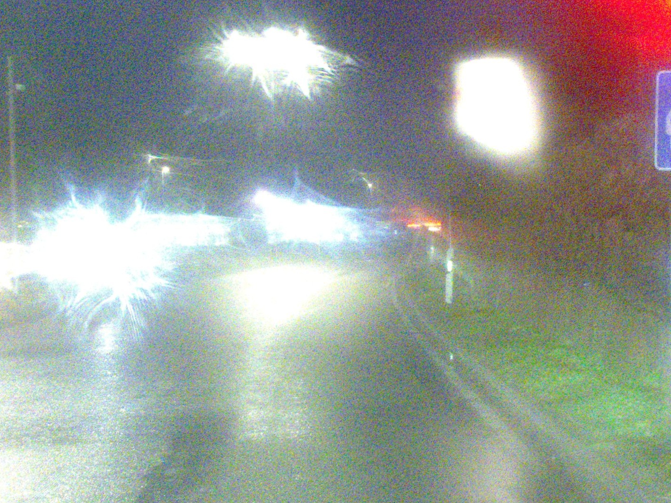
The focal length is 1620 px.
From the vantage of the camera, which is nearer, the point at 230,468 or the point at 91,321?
the point at 230,468

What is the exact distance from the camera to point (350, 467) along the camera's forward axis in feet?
34.1

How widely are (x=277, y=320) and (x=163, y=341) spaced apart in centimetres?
4883

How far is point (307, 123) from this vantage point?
7056 centimetres

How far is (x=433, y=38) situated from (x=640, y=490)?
15.9 metres

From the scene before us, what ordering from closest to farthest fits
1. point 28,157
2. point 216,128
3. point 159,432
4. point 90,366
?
1. point 159,432
2. point 90,366
3. point 28,157
4. point 216,128

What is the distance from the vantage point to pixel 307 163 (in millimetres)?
70632

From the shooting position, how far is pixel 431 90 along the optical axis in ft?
80.5

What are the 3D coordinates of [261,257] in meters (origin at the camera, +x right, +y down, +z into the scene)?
(-3.24, 0.25, 70.70)

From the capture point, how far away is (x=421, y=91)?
24.5 metres

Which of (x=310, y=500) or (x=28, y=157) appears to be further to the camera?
(x=28, y=157)

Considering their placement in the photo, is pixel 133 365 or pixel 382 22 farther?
pixel 382 22

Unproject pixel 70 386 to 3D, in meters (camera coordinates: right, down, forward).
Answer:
(-2.53, 1.28, 15.41)

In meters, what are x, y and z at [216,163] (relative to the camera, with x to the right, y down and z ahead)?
(-5.17, -3.79, 70.43)

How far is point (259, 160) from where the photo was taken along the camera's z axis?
70.7 metres

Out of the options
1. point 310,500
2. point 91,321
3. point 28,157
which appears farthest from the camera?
point 28,157

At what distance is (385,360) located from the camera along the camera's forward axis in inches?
759

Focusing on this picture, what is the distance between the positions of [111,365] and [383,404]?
481 cm

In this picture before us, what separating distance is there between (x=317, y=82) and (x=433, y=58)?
152ft

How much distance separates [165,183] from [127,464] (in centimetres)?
6028

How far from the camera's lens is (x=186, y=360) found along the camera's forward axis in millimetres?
18821

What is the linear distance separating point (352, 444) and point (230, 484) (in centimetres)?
199

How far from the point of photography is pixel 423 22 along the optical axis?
24388 mm
